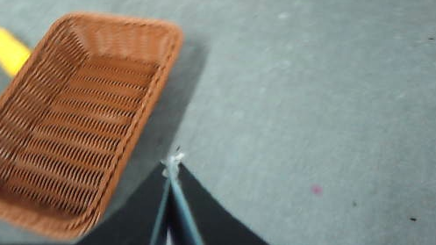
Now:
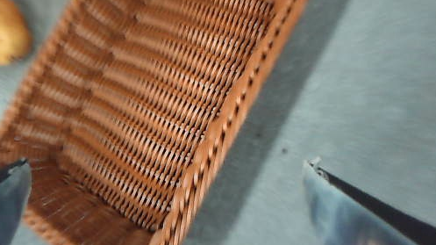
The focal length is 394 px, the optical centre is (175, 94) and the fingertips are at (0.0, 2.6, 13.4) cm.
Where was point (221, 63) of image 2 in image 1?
[127, 102]
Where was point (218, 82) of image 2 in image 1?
[126, 113]
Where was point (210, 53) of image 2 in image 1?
[120, 97]
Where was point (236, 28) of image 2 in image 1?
[136, 80]
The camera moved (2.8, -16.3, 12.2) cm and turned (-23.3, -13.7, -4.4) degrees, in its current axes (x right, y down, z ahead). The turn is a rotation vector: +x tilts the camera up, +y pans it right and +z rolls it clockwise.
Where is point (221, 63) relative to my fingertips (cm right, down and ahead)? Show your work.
In image 1: (127, 102)
Lens distortion: small
With the camera's turn undone = (127, 102) rotated by (23.3, 13.7, 4.4) degrees = (229, -67)
Shift in y = -67 - 63 = -130 px
Pixels from centre = -67 - 94 = -161 px
Depth = (focal length * move down - pixels from centre * move ahead) / shift = (394 * (-16.3) - (-161) * 12.2) / (-130) = (-6422.2 - (-1964.2)) / (-130) = -4458 / (-130) = 34.3 cm
Right of the camera = (x - centre x) * depth / focal length = (221 - 175) * 34.3 / 394 = 4.0 cm
Down from the camera = (y - centre y) * depth / focal length = (63 - 94) * 34.3 / 394 = -2.7 cm
From the fingertips = (right, down, depth) - fingertips = (4.0, -2.7, 34.3) - (0.0, 2.6, 13.4) = (4.0, -5.3, 20.9) cm
If I closed now, would that point be between the fingertips? no
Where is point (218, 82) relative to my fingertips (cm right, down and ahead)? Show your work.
In image 1: (126, 113)
Lens distortion: small
With the camera's turn undone = (126, 113) rotated by (23.3, 13.7, 4.4) degrees = (227, -55)
Shift in y = -55 - 82 = -137 px
Pixels from centre = -55 - 94 = -149 px
Depth = (focal length * move down - pixels from centre * move ahead) / shift = (394 * (-16.3) - (-149) * 12.2) / (-137) = (-6422.2 - (-1817.8)) / (-137) = -4604.4 / (-137) = 33.6 cm
Right of the camera = (x - centre x) * depth / focal length = (218 - 175) * 33.6 / 394 = 3.7 cm
Down from the camera = (y - centre y) * depth / focal length = (82 - 94) * 33.6 / 394 = -1.0 cm
From the fingertips = (right, down, depth) - fingertips = (3.7, -1.0, 33.6) - (0.0, 2.6, 13.4) = (3.7, -3.6, 20.2) cm
If I closed now, would that point be between the fingertips? no
